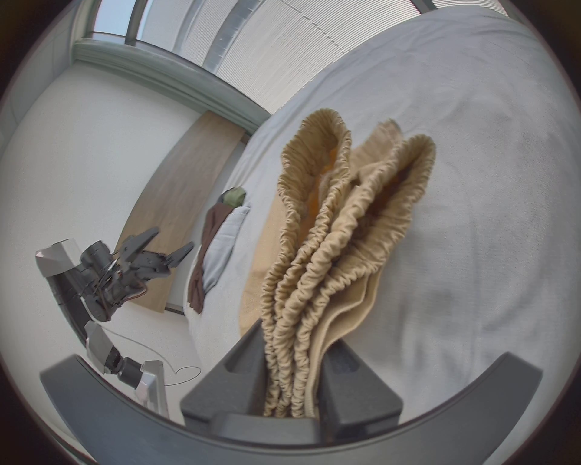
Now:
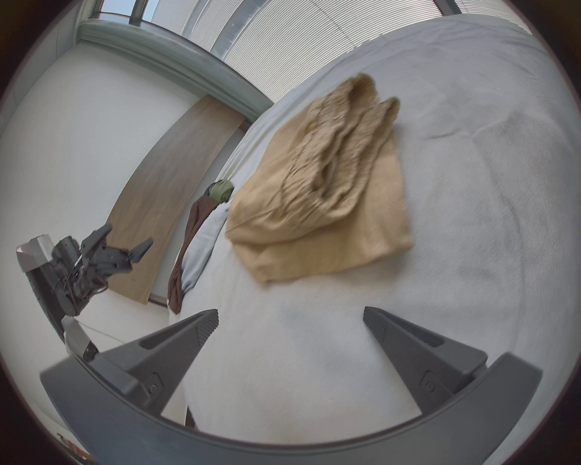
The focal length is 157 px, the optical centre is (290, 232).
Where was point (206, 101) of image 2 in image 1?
[207, 117]
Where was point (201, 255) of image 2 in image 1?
[222, 253]
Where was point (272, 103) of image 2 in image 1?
[270, 115]
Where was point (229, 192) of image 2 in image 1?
[242, 197]
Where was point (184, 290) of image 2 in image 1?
[206, 289]
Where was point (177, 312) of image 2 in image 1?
[199, 312]
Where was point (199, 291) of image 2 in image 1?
[223, 286]
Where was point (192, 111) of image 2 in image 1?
[195, 127]
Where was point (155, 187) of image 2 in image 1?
[167, 200]
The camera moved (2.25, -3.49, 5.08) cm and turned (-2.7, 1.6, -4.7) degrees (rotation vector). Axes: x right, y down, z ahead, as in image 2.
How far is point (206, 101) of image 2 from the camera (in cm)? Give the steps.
Match in image 1: (207, 117)
Lens distortion: too large to triangulate
Estimated depth ≈ 89.8 cm
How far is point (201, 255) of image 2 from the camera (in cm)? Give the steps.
Match in image 1: (222, 253)
Lens distortion: too large to triangulate
Estimated depth ≈ 37.6 cm
